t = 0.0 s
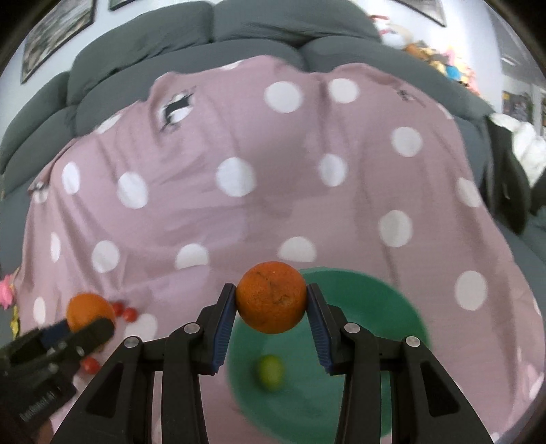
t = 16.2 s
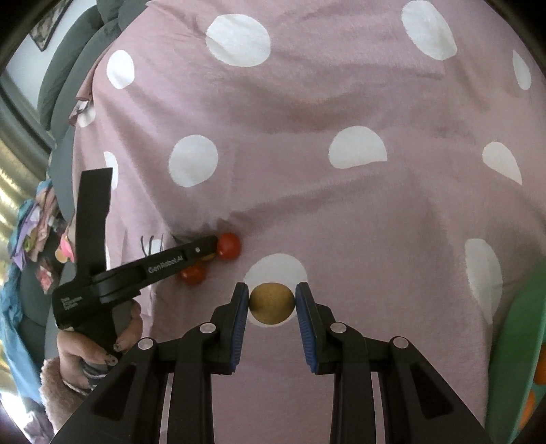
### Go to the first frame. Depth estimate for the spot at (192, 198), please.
35.0 centimetres

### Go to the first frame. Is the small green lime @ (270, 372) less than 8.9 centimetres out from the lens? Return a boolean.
false

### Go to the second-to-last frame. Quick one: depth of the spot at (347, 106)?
35.9 centimetres

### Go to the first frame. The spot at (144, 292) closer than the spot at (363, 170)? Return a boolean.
true

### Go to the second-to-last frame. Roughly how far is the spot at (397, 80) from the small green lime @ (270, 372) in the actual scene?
72.2 centimetres

